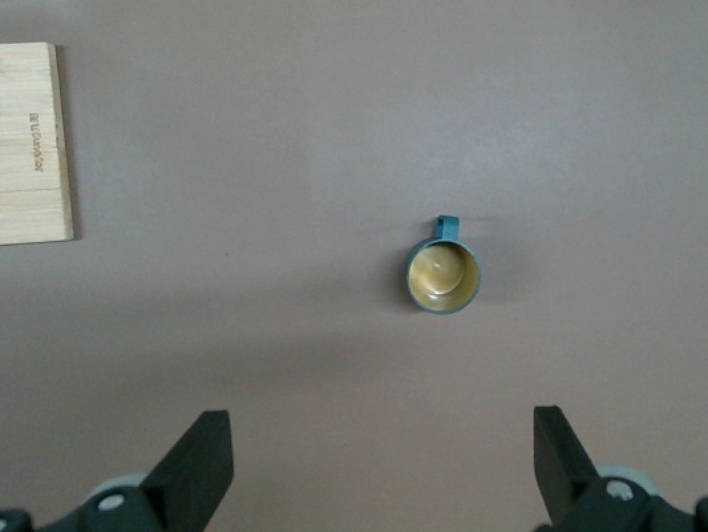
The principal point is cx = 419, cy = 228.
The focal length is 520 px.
Query: What would the coordinates of the cup be in the camera's reference frame (x right, y up, z backward), in centimeters?
Result: 3.2, -5.6, -64.5
